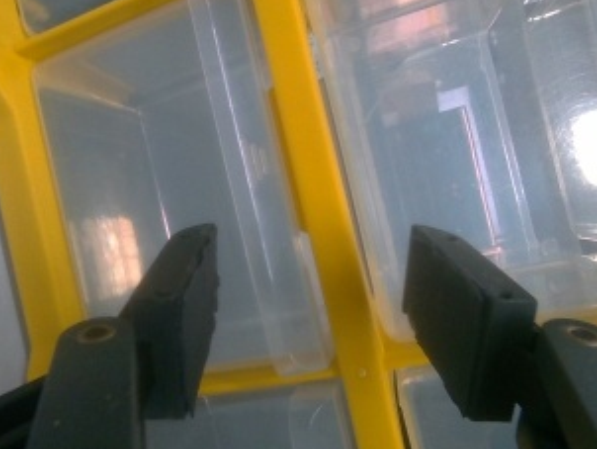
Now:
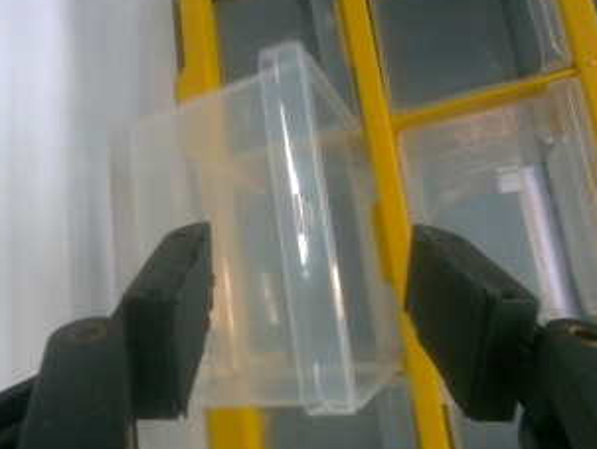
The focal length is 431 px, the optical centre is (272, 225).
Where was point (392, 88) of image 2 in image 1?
out of view
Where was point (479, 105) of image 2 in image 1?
out of view
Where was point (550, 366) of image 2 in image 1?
on the gripper
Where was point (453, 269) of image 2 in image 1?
on the gripper
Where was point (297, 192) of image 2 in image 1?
moved
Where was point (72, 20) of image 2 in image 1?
out of view
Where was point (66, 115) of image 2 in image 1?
out of view
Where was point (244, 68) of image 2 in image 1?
out of view
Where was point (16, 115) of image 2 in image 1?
out of view
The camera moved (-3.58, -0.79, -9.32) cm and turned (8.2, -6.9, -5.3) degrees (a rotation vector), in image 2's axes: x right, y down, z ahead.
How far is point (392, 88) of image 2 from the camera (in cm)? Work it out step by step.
Same point in image 1: out of view, so can't triangulate
Depth ≈ 22.9 cm
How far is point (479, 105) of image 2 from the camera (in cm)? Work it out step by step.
Same point in image 1: out of view, so can't triangulate
Depth ≈ 21.0 cm
